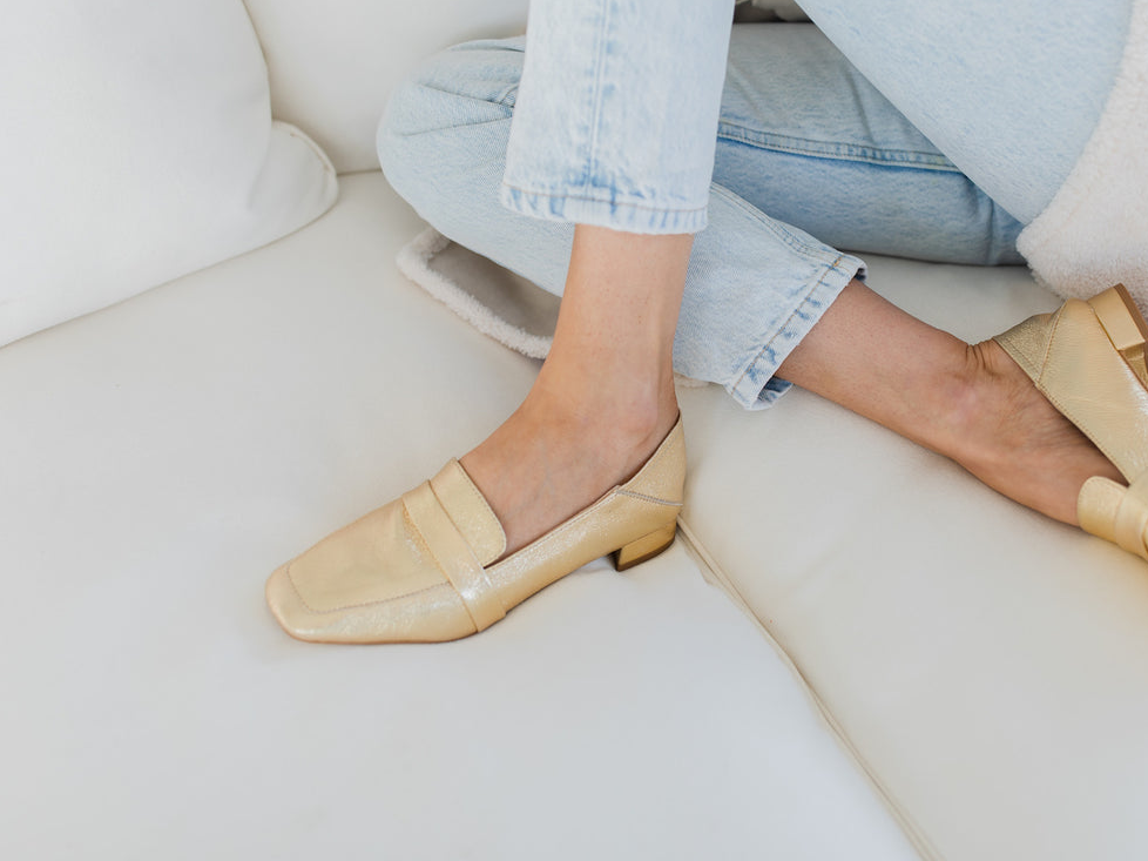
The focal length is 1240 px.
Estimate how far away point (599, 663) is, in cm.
70.0
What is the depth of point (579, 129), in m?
0.69
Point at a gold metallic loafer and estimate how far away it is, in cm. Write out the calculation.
Location: (461, 562)
Endpoints: (271, 610), (679, 500)
Span in pixels = √((679 - 271)² + (610 - 500)²) = 423 px
True span ≈ 25.4 cm
Distance from the camera = focal length · true span / span in pixels = 1240 · 25.4 / 423 = 74.5 cm
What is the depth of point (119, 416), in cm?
83.6
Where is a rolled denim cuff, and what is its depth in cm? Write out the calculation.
Location: (601, 210)
Endpoints: (499, 196), (704, 223)
Span in pixels = √((704 - 499)² + (223 - 196)²) = 207 px
True span ≈ 11.8 cm
Distance from the camera = focal length · true span / span in pixels = 1240 · 11.8 / 207 = 70.7 cm
